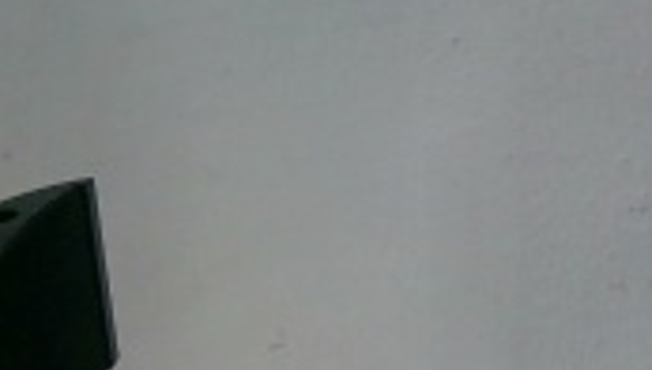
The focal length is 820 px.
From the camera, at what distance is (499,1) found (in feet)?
0.786

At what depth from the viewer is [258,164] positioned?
265mm

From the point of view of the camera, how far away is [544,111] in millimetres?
247

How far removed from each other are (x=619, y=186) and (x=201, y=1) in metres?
0.142

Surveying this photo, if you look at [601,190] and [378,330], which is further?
[378,330]

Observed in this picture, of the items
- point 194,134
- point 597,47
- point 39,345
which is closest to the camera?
point 39,345

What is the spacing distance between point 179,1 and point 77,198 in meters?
0.168

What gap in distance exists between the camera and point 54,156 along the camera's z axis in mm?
275

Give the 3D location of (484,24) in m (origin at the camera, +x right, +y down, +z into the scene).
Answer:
(0.048, -0.048, 0.242)

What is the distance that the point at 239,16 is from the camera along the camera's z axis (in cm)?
25.2

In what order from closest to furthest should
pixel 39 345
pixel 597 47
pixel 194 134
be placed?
pixel 39 345, pixel 597 47, pixel 194 134

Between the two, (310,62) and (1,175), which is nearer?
(310,62)

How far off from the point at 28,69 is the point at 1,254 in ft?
0.661

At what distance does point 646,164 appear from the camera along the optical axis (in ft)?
0.813

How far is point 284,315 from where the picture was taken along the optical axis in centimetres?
28.1

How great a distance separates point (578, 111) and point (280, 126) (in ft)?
0.305

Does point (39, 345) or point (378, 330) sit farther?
point (378, 330)

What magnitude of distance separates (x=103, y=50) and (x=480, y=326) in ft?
0.495

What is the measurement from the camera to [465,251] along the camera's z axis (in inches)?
10.42

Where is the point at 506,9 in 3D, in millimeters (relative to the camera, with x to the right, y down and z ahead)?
(55, -53, 240)

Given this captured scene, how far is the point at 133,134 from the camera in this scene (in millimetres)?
268

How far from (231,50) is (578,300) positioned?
0.452ft

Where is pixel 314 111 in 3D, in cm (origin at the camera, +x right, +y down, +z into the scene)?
(-0.3, -2.3, 25.8)
